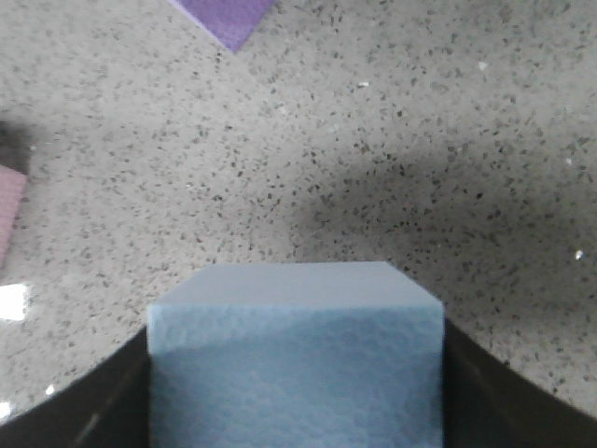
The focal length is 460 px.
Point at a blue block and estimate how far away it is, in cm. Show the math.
Pixel: (318, 355)
Endpoints: (151, 355), (441, 355)
Apparent size = 441 - 151 = 290 px
True size: about 5.7 cm
Distance from the camera = focal length * true size / apparent size = 460 * 5.7 / 290 = 9.0 cm
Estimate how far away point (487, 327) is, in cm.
18.6
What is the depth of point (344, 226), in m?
0.196
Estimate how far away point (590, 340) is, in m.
0.178
